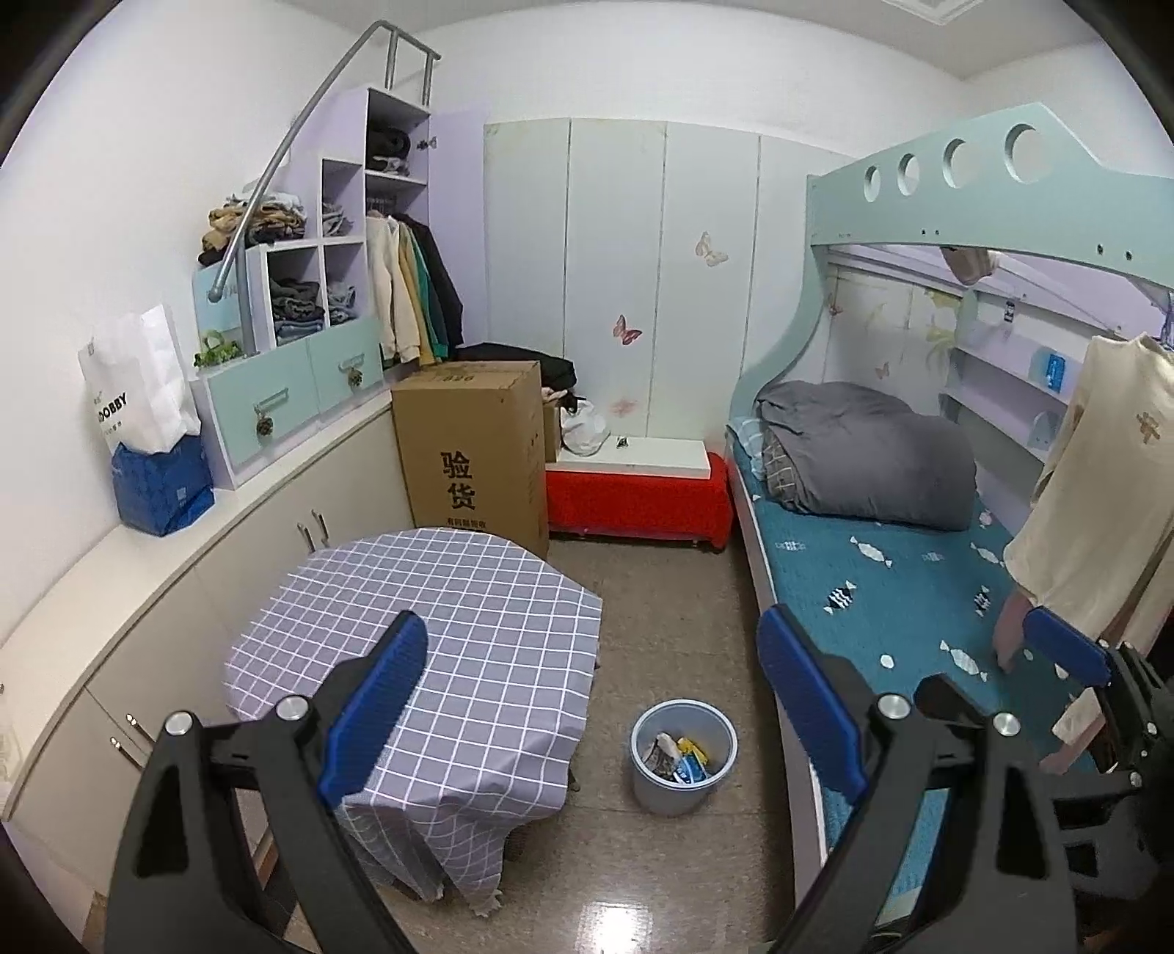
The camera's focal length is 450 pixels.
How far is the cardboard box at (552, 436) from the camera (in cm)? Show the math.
Real size ≈ 24.8 cm
Opposite edges: (551, 402), (553, 462)
Apparent size = √((553 − 551)² + (462 − 402)²) = 60 px
Distance from the camera = focal length × real size / apparent size = 450 × 24.8 / 60 = 186.0 cm
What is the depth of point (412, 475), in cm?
152.4
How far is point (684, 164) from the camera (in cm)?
148.9
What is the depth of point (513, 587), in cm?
72.5
